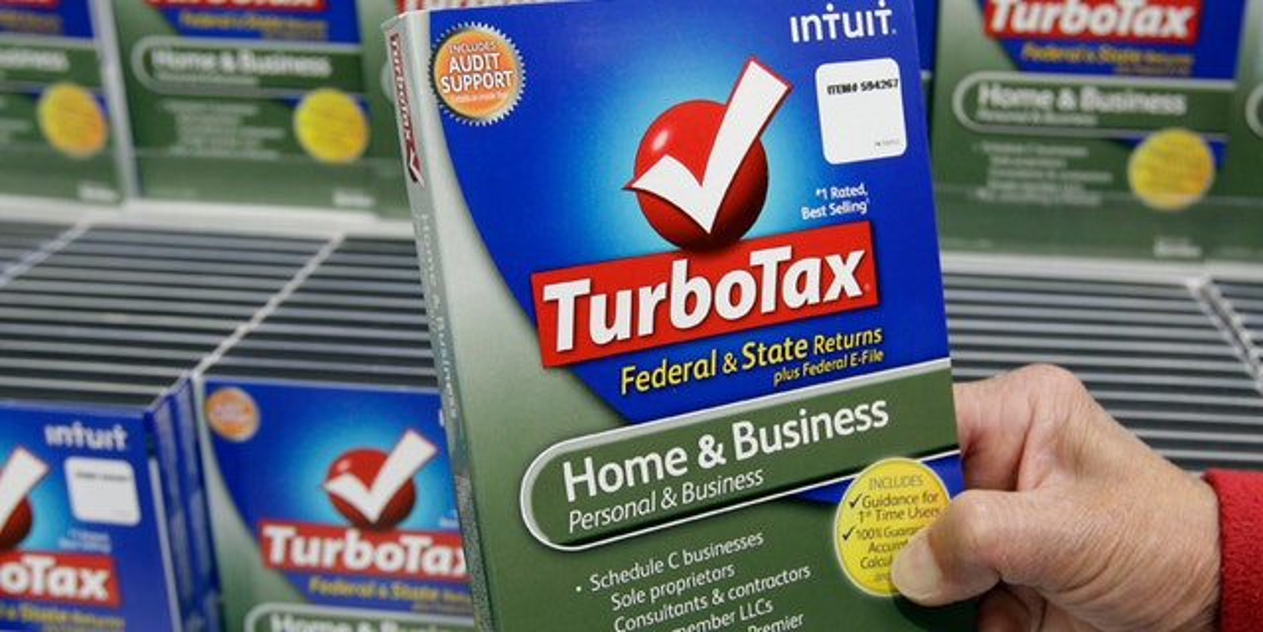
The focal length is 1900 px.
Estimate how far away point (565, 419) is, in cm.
47.1
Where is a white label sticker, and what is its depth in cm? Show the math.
Position in the image: (861, 109)
Opposite edges: (855, 62), (867, 158)
Size in the image = sqrt((867 - 855)^2 + (158 - 62)^2) = 97 px
Actual size: about 2.5 cm
Depth = focal length * actual size / size in the image = 1900 * 2.5 / 97 = 49.0 cm
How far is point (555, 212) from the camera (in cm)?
46.3
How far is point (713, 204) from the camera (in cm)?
47.8
